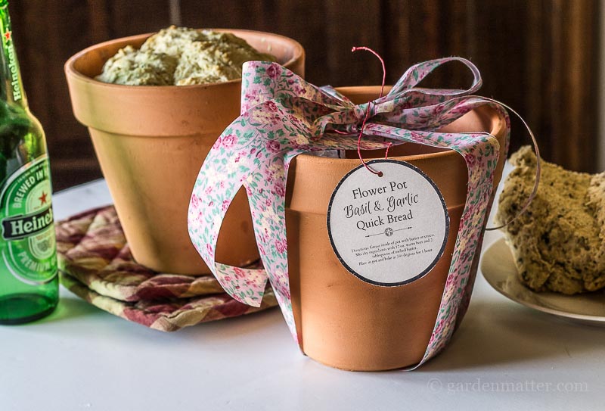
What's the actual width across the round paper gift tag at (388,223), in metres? Roughly 0.065 metres.
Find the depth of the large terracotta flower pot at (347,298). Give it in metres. Maybe 0.589 metres.
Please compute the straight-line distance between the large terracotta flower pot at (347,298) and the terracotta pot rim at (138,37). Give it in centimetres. They're about 30.2 centimetres apart.
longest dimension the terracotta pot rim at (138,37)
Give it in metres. Roughly 0.159 metres.
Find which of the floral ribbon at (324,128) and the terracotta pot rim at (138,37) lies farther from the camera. The terracotta pot rim, I'd say.
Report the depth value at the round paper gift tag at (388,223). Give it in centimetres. Looks like 56.9 centimetres.
